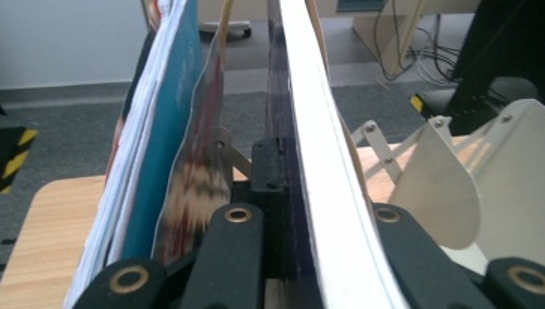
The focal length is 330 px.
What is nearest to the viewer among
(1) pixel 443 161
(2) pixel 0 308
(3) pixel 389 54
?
(1) pixel 443 161

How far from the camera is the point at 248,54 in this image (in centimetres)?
183.2

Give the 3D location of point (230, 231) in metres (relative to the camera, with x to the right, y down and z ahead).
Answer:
(-0.009, 0.017, 0.070)

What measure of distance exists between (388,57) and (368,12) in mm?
317

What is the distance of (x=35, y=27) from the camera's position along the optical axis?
1.24 metres

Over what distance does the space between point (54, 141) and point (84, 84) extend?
1.009 ft

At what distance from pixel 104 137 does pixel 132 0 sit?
0.57 meters

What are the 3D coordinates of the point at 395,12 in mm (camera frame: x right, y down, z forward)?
(563, -650, 1487)

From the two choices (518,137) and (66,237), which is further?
(66,237)

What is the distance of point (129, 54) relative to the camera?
1.40 meters

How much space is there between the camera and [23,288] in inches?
12.66

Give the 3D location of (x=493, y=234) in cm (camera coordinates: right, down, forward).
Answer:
(23.8, 8.7, 36.1)

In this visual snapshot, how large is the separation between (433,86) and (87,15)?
5.391ft

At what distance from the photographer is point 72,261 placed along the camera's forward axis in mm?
343

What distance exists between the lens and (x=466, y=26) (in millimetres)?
1902

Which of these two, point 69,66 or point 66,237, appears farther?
point 69,66

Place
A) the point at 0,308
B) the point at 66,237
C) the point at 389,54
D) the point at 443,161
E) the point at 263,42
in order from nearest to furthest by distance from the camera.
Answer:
the point at 443,161 < the point at 0,308 < the point at 66,237 < the point at 389,54 < the point at 263,42

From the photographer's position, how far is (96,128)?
1385mm

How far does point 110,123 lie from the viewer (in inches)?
55.43

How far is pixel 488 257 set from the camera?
370mm

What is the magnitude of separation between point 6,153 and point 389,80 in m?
1.78

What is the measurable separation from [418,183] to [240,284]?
1.020 ft
